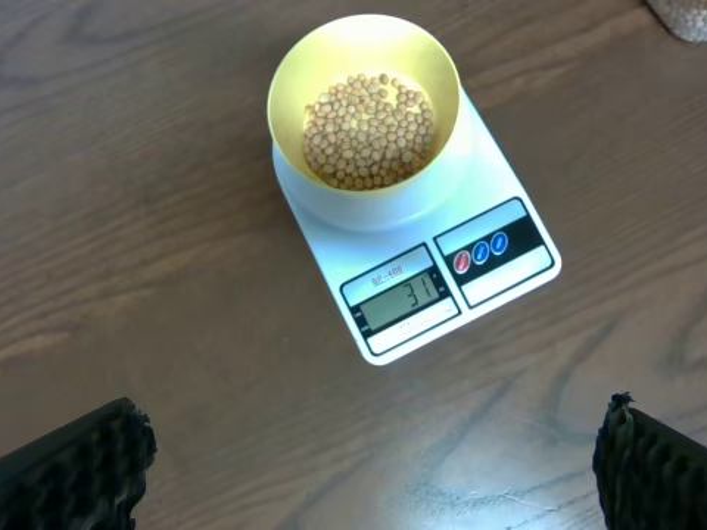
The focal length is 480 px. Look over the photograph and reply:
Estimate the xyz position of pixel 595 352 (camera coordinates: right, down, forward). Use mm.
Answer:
(166, 60, 319)

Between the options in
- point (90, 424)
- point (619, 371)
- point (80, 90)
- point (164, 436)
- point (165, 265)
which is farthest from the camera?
point (80, 90)

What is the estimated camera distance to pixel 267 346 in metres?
0.35

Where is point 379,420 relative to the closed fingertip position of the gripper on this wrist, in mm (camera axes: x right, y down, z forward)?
(14, 74, 235)

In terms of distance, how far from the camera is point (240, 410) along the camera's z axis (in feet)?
1.13

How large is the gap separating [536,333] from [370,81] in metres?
0.21

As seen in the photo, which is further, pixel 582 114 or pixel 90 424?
pixel 582 114

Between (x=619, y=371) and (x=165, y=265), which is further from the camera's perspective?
(x=165, y=265)

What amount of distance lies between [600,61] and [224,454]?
1.338ft

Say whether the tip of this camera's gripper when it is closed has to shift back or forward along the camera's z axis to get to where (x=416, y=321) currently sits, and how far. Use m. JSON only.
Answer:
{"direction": "forward", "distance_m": 0.229}

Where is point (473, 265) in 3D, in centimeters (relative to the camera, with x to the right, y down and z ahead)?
(8.2, 0.1, 32.5)

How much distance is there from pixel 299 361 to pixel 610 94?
0.31 metres

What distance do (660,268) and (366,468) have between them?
9.77 inches

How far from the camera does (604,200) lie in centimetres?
33.9

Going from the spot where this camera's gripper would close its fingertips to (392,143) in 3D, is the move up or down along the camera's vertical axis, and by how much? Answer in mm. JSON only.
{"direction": "up", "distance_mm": 115}

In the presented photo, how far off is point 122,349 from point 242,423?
0.355 ft

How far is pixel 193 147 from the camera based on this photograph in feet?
1.29

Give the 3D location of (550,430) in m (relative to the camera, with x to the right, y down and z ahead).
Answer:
(0.132, 0.111, 0.313)

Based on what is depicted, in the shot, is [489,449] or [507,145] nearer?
[489,449]

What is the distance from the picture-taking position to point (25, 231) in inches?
15.66

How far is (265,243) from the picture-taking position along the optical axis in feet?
1.21

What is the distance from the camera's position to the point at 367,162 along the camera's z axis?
1.043ft

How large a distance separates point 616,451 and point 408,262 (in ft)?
0.79

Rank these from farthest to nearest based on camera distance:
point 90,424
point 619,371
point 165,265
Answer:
point 165,265 → point 619,371 → point 90,424

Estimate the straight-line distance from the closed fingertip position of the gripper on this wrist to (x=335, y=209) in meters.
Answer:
0.21

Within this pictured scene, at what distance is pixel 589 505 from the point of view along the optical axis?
0.986 ft

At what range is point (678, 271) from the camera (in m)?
0.32
